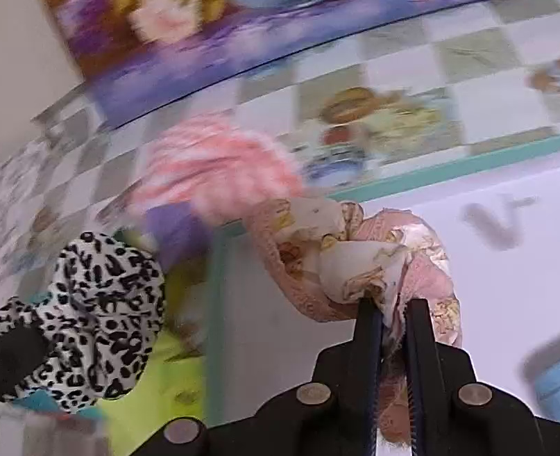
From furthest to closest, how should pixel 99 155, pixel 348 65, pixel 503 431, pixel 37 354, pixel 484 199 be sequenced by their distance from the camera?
pixel 99 155 > pixel 348 65 > pixel 484 199 > pixel 37 354 > pixel 503 431

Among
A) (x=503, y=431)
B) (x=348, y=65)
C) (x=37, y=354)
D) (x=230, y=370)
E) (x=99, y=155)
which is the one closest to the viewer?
(x=503, y=431)

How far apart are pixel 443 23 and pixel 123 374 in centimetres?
37.6

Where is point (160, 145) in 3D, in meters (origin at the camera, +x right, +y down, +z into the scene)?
(-0.114, -0.074, 0.385)

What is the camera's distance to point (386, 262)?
120 mm

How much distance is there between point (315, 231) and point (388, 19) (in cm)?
33.2

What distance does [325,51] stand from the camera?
39.8 cm

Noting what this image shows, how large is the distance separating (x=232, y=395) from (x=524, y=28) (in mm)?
371

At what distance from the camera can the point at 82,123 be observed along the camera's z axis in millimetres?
575

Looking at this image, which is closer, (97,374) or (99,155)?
(97,374)

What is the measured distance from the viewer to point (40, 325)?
0.17m

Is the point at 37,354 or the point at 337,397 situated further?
the point at 37,354

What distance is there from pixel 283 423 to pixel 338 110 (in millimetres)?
308

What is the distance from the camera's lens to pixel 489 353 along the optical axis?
203 mm

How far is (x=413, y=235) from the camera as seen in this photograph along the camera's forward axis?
127 millimetres

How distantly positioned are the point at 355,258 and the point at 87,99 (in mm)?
565

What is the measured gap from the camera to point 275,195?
0.914 feet

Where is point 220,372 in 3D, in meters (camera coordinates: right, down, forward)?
(-0.041, 0.090, 0.258)

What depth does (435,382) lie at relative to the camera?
80 millimetres

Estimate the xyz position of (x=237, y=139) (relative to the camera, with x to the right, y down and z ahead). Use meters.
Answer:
(-0.032, -0.063, 0.307)

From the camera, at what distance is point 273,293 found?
288 mm

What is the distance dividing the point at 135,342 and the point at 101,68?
1.315 ft

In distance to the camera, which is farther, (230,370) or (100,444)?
(100,444)
